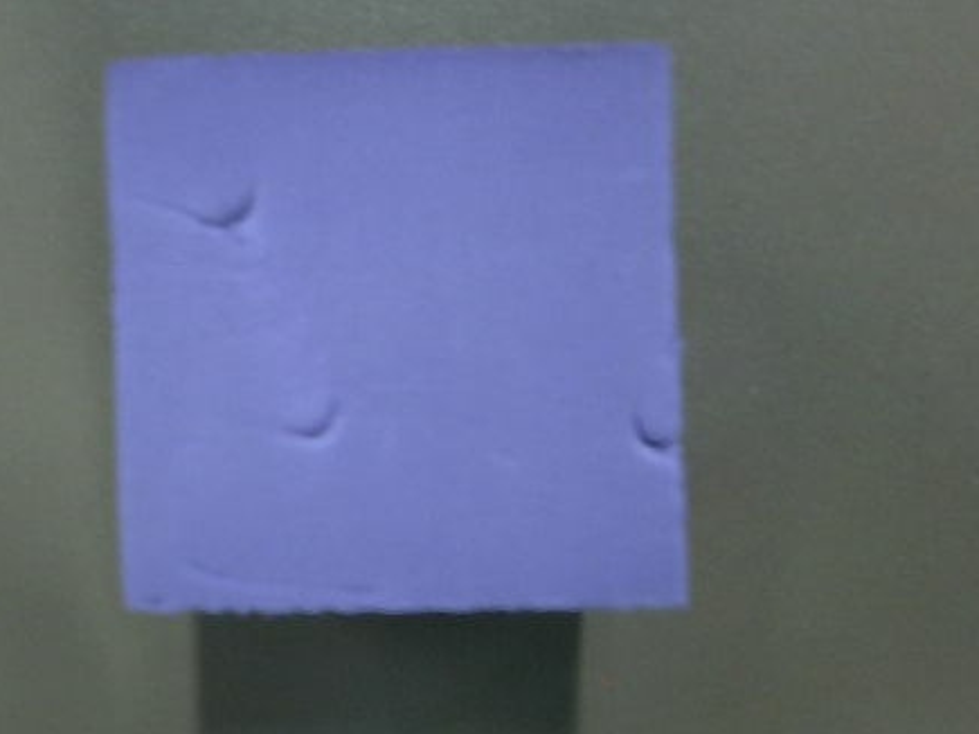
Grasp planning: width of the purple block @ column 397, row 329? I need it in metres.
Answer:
Something like 0.060 m.
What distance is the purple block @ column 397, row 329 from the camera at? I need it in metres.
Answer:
I'd say 0.111 m.
